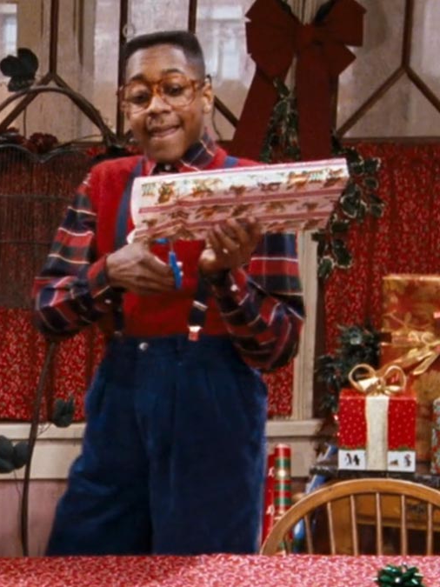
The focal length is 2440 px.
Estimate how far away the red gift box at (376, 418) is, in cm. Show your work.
Edge pixels: (367, 364), (367, 471)
True span ≈ 25.1 cm
Span in pixels = 471 − 364 = 107 px
Depth = focal length × true span / span in pixels = 2440 × 25.1 / 107 = 572.4 cm
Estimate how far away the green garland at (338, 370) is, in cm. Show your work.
Edge pixels: (373, 325), (318, 412)
True span ≈ 27.9 cm
Span in pixels = √((373 − 318)² + (412 − 325)²) = 103 px
Depth = focal length × true span / span in pixels = 2440 × 27.9 / 103 = 660.9 cm
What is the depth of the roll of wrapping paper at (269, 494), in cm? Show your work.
Edge pixels: (272, 451), (266, 536)
True span ≈ 22.5 cm
Span in pixels = √((272 − 266)² + (536 − 451)²) = 85 px
Depth = focal length × true span / span in pixels = 2440 × 22.5 / 85 = 645.9 cm
